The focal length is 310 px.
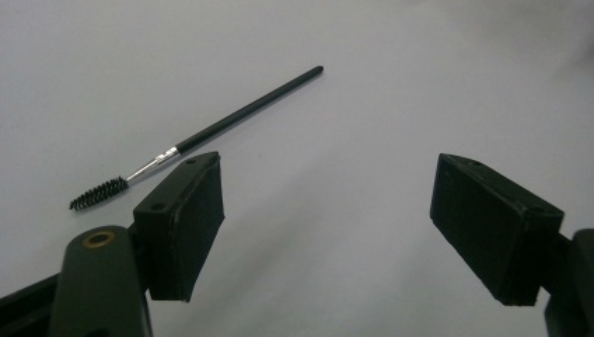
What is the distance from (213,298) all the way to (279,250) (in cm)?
3.8

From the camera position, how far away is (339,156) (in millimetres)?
187

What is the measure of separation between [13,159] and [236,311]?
0.14 m

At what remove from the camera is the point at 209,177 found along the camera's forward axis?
9.0 cm

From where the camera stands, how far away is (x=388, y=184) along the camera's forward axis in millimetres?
182

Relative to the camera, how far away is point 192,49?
0.705 feet

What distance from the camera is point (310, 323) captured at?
140mm

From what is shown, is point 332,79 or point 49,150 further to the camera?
point 332,79

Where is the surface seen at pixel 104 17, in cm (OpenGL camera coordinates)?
(-14.0, 11.0, -22.0)

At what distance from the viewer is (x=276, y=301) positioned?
0.467 feet

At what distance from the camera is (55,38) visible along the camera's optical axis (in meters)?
0.20

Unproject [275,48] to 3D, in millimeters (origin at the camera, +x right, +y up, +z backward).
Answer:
(-16, 90, -226)

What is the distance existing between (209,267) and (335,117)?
119mm

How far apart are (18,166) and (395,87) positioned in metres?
0.23

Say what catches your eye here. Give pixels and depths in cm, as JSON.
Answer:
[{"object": "brush", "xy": [231, 117], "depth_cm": 18.3}]

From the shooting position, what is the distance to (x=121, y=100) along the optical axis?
186 mm

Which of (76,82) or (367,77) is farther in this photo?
(367,77)
